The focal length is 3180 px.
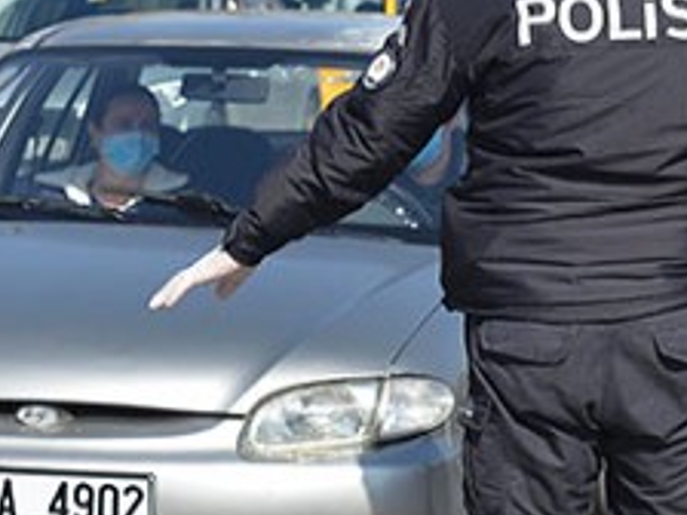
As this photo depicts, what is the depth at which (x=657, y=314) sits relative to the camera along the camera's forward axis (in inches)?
189

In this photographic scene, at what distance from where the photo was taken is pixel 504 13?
4.85m

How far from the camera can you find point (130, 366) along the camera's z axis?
617 centimetres

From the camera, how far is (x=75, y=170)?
7.71m

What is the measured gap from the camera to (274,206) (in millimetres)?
5215

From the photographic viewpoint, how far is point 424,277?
6.94 metres

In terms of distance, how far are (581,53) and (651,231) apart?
0.29 metres

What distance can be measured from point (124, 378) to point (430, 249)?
1.32 meters

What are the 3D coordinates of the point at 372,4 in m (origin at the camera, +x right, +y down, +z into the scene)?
(0.25, -2.13, 26.80)

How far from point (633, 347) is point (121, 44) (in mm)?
3497

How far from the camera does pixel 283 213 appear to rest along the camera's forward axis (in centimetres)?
521

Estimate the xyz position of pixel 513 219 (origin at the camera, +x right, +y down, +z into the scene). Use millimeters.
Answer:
(259, -58, 4859)

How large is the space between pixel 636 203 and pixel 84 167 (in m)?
3.09

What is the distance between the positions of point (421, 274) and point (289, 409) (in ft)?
2.83

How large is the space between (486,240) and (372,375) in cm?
143

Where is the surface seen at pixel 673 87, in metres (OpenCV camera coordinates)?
(0.50, -0.26, 4.82)

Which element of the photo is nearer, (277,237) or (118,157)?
(277,237)

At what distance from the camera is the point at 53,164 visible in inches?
306

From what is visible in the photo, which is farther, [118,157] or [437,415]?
[118,157]

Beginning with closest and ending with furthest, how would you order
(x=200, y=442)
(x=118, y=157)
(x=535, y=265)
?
(x=535, y=265)
(x=200, y=442)
(x=118, y=157)

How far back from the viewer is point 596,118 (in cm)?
481

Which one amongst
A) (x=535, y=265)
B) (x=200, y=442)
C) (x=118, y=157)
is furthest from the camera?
(x=118, y=157)

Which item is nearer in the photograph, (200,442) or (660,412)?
(660,412)
